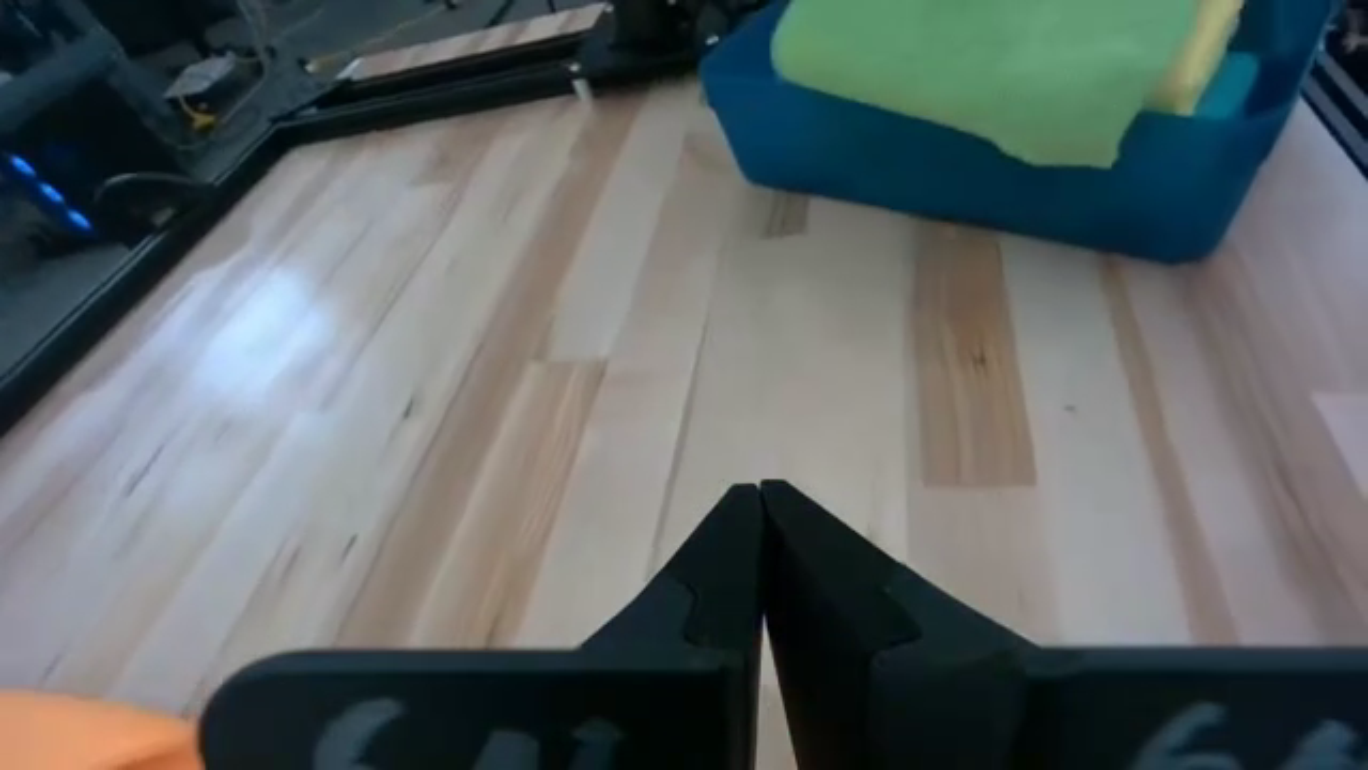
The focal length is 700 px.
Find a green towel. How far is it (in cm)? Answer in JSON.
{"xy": [973, 67], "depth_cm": 26.4}
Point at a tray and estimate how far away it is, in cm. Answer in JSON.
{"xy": [1005, 195], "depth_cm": 30.2}
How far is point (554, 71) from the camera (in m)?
0.55
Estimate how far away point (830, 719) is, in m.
0.07
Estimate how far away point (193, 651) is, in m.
0.28
